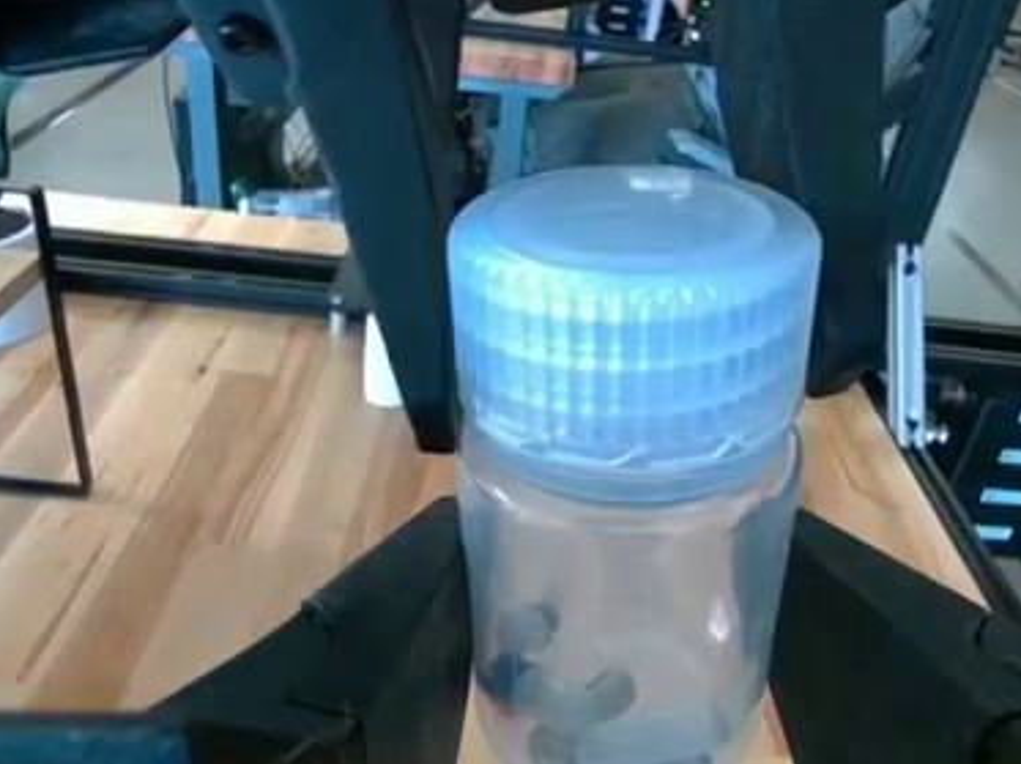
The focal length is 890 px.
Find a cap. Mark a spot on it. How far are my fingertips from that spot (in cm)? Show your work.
Where the fingertips would meet: at (629, 543), depth: about 11.0 cm
Cap: at (630, 269), depth: about 7.5 cm
Forward = object depth - fingertip depth = 7.5 - 11.0 = -3.5 cm
Right of the fingertips: about -0.3 cm
Down from the fingertips: about -2.9 cm
Distance = sqrt(forward^2 + right^2 + down^2) = sqrt((-3.5)^2 + (-0.3)^2 + (-2.9)^2) = 4.6 cm
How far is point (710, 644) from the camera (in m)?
0.09
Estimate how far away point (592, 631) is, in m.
0.09
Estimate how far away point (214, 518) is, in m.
0.50
